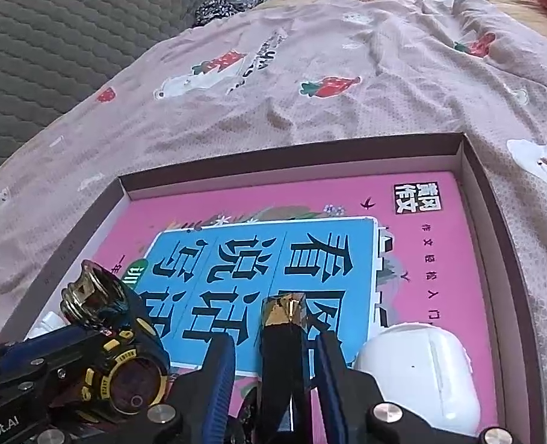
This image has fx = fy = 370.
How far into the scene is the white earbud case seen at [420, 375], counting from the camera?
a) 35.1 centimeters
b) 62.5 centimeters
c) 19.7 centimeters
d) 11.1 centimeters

d)

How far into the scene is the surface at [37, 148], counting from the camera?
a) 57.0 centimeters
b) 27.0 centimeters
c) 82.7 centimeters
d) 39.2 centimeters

a)

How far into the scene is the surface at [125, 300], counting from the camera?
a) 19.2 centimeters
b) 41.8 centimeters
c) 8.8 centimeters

a)

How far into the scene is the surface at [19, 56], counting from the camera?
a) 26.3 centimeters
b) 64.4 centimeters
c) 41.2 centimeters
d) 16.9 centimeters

b)

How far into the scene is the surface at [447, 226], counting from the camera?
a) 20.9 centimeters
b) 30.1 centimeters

a)

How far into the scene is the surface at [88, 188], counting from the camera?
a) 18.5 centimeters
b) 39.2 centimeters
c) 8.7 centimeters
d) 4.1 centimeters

b)

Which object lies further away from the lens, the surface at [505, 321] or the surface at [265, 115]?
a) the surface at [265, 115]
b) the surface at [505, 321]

a)

